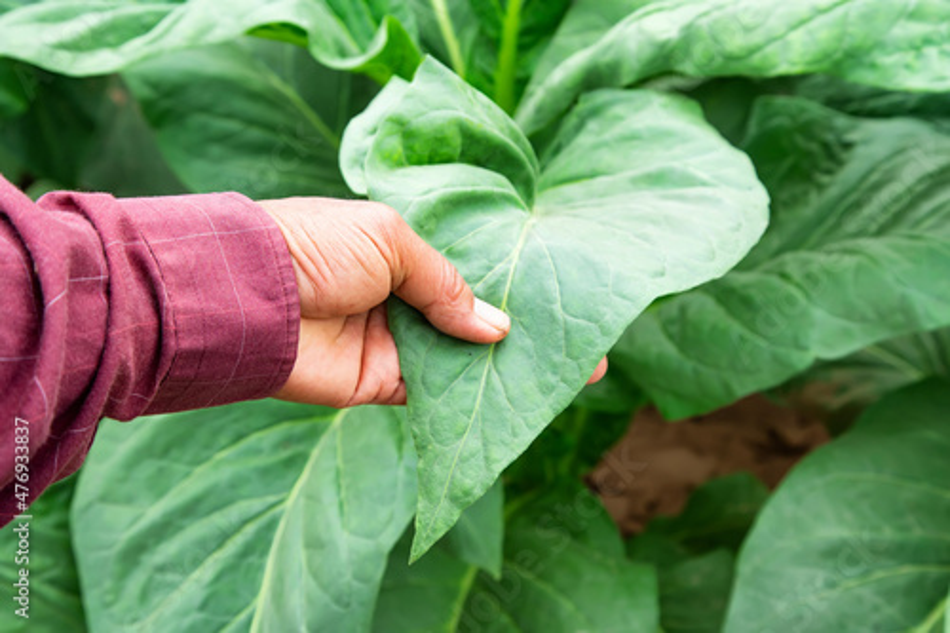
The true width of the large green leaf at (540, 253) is 0.166m.
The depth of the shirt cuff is 0.602m.
